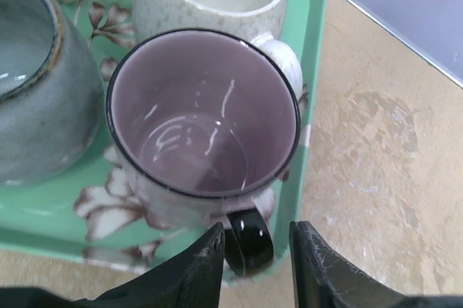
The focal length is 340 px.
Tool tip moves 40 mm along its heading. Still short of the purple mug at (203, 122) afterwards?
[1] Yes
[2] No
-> 1
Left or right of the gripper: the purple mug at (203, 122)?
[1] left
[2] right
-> 1
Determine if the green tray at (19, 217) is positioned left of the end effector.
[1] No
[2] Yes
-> 2
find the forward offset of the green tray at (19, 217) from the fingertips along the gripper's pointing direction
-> 2.8 cm.
